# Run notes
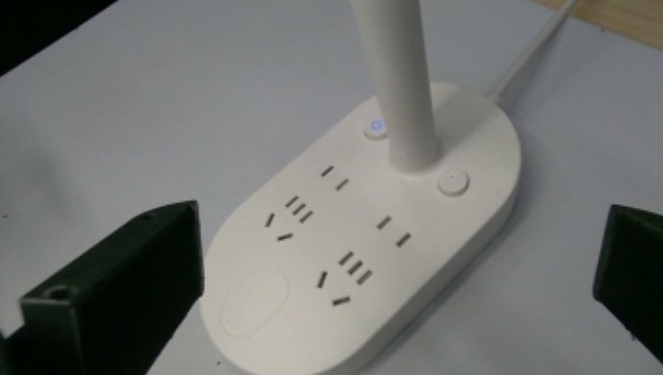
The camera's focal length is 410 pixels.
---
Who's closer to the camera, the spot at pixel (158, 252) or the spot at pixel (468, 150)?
The spot at pixel (158, 252)

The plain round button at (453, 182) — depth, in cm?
About 18.8 centimeters

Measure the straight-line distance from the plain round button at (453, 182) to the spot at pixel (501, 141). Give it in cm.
About 3.3 centimeters

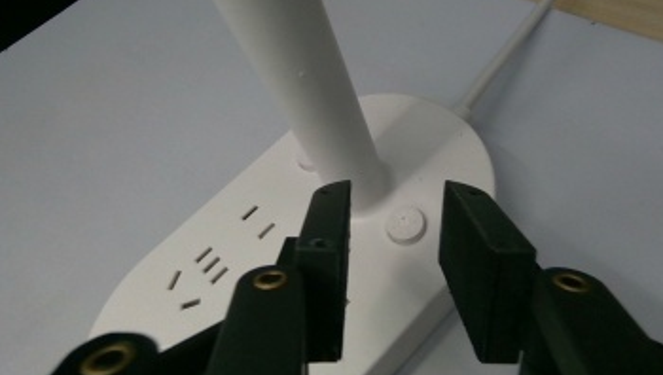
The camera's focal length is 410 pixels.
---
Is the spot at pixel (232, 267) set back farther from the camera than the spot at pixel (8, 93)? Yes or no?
No

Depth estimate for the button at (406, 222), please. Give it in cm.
About 14.3 centimeters

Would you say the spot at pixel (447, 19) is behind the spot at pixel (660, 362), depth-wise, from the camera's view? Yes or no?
Yes

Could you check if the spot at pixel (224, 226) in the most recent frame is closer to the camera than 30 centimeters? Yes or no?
Yes

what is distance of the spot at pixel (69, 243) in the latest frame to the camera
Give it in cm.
About 23.9 centimeters

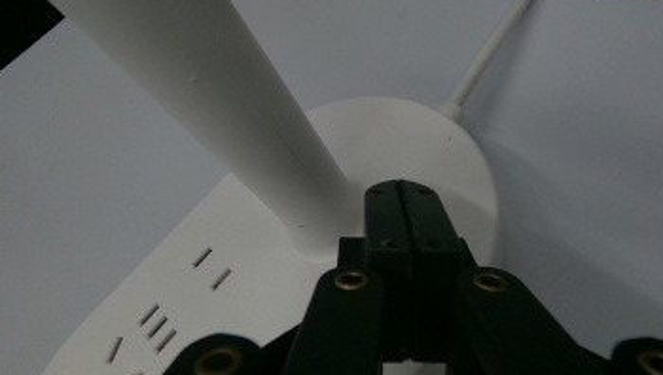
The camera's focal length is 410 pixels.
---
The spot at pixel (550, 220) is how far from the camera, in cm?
About 13.1 centimeters

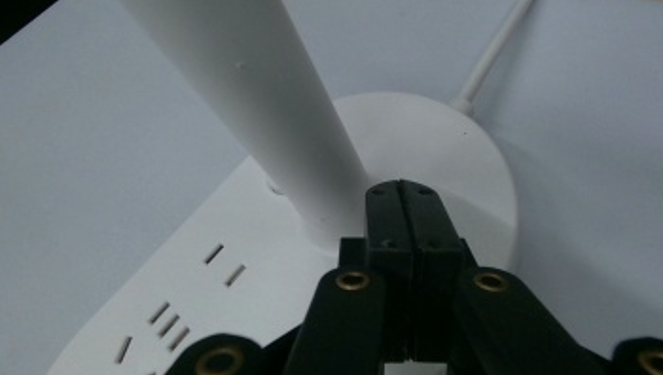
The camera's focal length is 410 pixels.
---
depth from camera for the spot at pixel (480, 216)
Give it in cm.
About 11.2 centimeters

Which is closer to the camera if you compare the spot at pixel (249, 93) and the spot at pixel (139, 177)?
The spot at pixel (249, 93)

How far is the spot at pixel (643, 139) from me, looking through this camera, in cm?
About 13.6 centimeters

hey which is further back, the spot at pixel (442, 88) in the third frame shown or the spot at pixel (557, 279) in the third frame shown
The spot at pixel (442, 88) in the third frame shown

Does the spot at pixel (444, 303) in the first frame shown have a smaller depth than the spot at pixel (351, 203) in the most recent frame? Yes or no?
No

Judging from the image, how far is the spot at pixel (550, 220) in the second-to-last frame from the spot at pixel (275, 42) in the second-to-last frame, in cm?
About 17.9 centimeters

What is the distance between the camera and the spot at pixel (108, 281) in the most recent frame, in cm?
About 18.9 centimeters

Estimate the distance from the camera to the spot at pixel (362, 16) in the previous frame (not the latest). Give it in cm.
About 22.2 centimeters

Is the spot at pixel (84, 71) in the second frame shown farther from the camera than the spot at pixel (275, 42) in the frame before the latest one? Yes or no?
Yes

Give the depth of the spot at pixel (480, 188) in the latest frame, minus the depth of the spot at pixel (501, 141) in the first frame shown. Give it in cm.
-7.8 centimeters

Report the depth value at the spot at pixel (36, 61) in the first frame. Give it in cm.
About 42.4 centimeters

